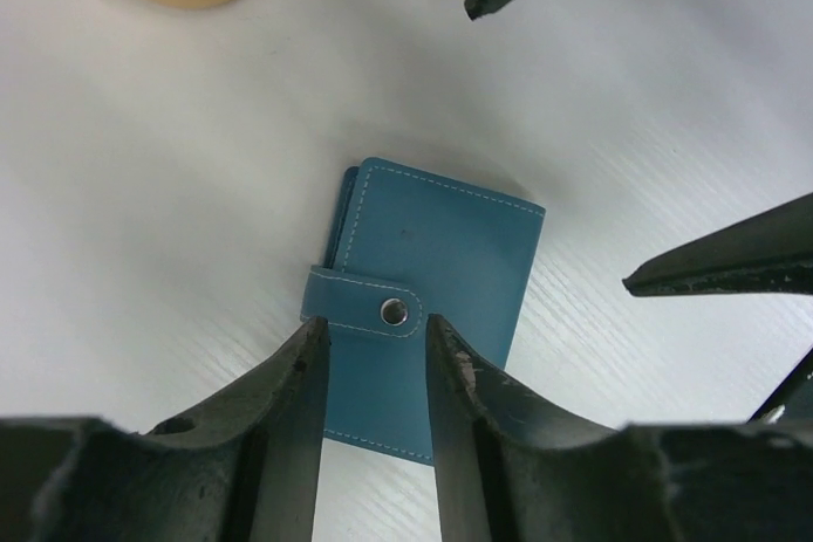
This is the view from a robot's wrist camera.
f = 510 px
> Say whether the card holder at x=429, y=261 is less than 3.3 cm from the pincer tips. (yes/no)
no
